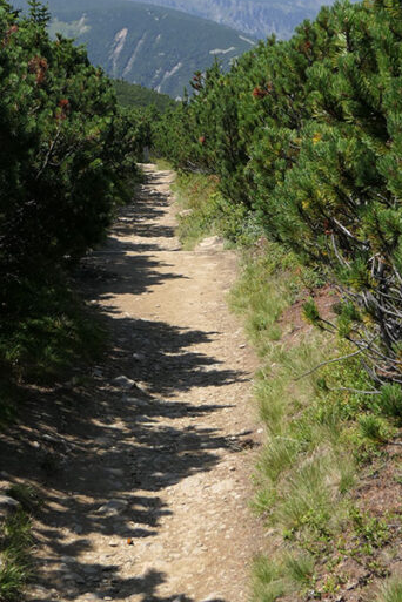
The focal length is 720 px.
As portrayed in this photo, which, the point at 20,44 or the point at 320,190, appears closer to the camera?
the point at 320,190

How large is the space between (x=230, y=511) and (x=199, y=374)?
369 centimetres

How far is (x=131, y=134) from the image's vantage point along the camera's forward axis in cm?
3328

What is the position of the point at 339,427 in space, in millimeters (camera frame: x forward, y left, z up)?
(6674, -1232, -1114)

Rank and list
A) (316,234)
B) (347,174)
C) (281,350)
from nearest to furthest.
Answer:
(347,174)
(316,234)
(281,350)

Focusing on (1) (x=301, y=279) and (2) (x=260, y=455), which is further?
(1) (x=301, y=279)

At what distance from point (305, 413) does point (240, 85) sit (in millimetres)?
10849

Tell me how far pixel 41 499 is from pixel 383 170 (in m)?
4.56

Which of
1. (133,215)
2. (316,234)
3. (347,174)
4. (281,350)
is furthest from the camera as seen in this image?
(133,215)

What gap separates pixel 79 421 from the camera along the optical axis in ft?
28.3

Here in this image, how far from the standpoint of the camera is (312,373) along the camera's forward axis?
26.5 feet

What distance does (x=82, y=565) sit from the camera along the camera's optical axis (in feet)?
20.6

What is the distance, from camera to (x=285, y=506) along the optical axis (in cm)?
611

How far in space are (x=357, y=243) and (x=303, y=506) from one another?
2.13 m

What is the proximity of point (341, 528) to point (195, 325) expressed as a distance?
7.42 meters

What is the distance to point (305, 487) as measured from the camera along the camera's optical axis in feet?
20.1

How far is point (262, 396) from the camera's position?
27.9ft

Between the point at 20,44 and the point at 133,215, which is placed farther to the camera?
the point at 133,215

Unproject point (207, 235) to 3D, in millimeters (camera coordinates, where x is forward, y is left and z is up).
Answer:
(20024, -179, 1851)

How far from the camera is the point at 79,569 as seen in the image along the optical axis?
6.22 meters

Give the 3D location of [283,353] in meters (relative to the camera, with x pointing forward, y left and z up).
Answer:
(9.46, -1.06, -0.66)

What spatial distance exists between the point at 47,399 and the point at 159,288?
22.2 ft

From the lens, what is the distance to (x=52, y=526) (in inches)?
263
